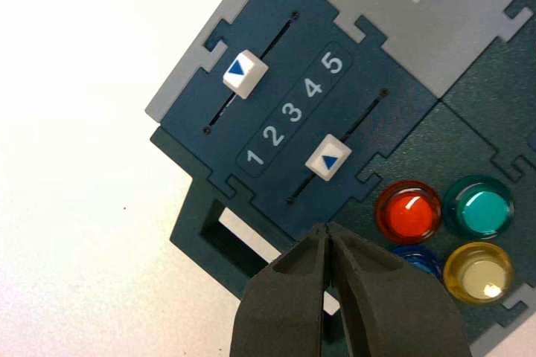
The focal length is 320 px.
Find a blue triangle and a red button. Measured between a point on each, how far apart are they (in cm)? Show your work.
Blue triangle: at (329, 160), depth ≈ 14.9 cm
Red button: at (408, 202), depth ≈ 15.7 cm
Offset in the image plane ≈ 4.4 cm
Depth offset = 15.7 − 14.9 = 0.8 cm
Straight-line distance = √(offset in the image plane² + depth offset²) = √(4.4² + 0.8²) = 4.5 cm
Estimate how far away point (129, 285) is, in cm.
28.5
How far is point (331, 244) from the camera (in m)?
0.12
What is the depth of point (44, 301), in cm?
29.6
